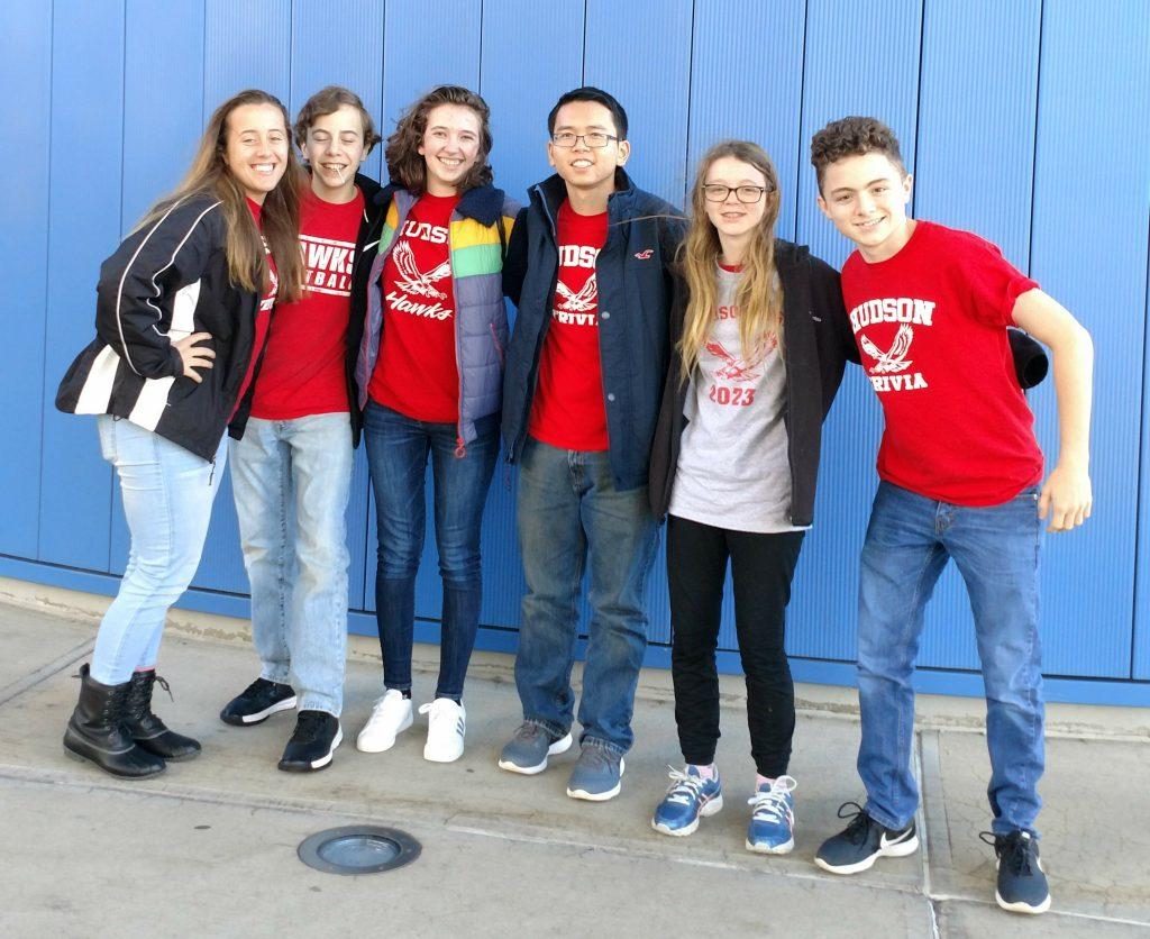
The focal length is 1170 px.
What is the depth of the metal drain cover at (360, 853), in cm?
284.8
